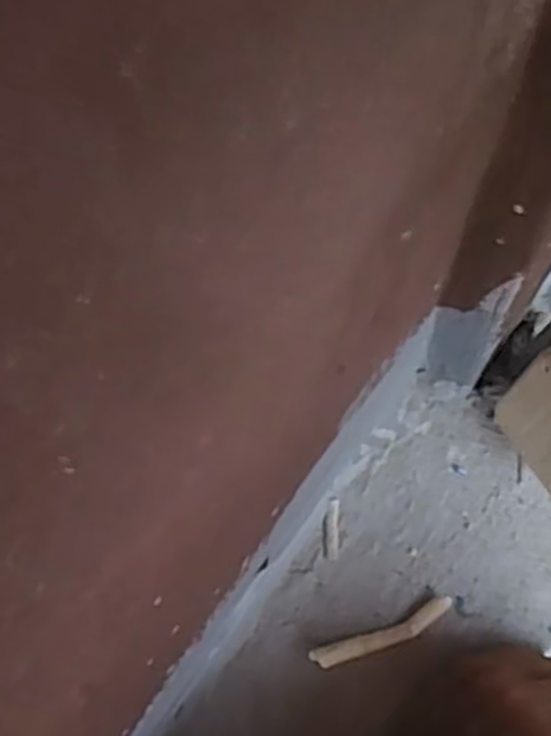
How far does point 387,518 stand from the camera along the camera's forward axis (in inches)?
17.24

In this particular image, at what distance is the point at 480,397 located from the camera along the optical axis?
44.3 centimetres

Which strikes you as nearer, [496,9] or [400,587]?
[496,9]

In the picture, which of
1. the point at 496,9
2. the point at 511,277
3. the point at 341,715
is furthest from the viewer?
the point at 341,715

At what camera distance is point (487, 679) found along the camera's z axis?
374 millimetres

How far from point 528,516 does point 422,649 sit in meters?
0.087

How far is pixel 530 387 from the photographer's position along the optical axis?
15.40 inches

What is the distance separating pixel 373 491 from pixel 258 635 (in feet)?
0.307

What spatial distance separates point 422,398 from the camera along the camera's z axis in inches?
17.48

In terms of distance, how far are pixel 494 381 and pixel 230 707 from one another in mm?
212

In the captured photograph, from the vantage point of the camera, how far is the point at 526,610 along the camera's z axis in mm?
428

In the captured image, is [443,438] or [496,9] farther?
[443,438]

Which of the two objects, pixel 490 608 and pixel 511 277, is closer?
pixel 511 277

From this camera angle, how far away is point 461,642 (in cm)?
42.3

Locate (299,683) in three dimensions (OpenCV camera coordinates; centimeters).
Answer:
(1.2, 15.7, 42.2)

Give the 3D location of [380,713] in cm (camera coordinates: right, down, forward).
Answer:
(5.1, 16.8, 41.4)

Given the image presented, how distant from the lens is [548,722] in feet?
1.143

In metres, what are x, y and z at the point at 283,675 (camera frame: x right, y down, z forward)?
(0.004, 0.153, 0.423)

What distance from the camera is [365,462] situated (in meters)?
0.440

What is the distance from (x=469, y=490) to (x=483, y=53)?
28.0 cm

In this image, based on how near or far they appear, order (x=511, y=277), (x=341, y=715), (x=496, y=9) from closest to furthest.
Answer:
(x=496, y=9), (x=511, y=277), (x=341, y=715)

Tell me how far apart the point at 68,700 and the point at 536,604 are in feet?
0.906

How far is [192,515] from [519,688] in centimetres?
21.5
